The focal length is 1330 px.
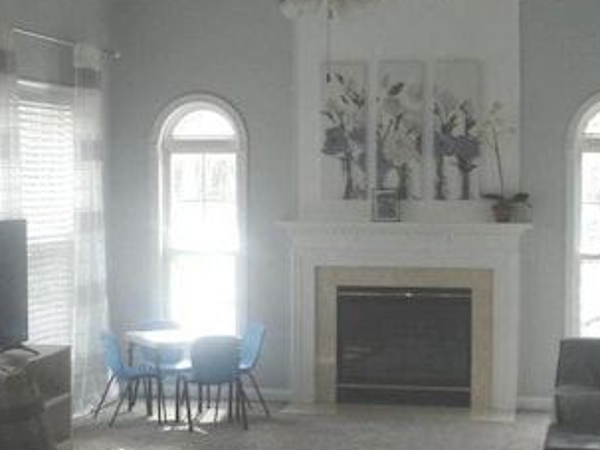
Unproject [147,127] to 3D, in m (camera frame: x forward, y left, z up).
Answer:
(9.79, 1.12, 0.72)

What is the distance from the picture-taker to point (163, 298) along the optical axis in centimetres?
983

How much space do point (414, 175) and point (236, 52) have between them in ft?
5.11

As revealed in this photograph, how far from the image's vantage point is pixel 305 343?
957cm

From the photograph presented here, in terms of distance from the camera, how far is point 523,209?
9402 millimetres

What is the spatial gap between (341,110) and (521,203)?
1405 millimetres

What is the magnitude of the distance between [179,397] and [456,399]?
6.60ft

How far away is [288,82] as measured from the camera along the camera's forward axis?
9.60 meters

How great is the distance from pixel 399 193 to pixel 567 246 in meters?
1.21

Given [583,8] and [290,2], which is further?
[583,8]

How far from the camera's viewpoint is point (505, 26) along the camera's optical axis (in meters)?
9.40

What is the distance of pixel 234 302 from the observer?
980cm

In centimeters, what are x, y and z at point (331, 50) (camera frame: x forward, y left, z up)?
(956, -22, 124)

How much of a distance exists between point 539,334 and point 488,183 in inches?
43.7

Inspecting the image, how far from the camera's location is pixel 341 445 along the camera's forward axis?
8136 millimetres

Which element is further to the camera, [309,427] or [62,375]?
[309,427]

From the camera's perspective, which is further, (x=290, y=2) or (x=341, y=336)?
(x=341, y=336)

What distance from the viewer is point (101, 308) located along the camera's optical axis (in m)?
9.05

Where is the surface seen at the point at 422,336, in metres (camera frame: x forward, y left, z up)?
(9.50, -0.86, -0.78)

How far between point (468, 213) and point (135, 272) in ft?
8.07

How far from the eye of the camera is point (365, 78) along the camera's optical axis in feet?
31.3
